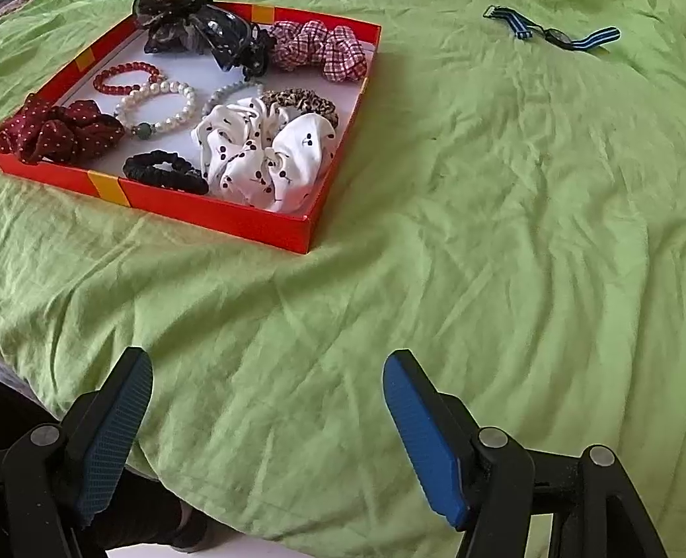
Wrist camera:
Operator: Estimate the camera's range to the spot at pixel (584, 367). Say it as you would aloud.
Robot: Twenty centimetres.
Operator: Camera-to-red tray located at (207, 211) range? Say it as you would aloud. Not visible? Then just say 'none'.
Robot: Twenty-one centimetres.
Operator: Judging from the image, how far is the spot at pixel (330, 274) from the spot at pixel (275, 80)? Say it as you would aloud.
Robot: Nineteen centimetres.
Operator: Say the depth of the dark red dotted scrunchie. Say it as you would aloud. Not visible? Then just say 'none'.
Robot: Nineteen centimetres.
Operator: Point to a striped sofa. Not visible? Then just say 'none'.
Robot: none
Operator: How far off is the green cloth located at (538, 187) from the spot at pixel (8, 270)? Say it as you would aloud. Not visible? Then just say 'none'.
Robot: Thirty-seven centimetres.
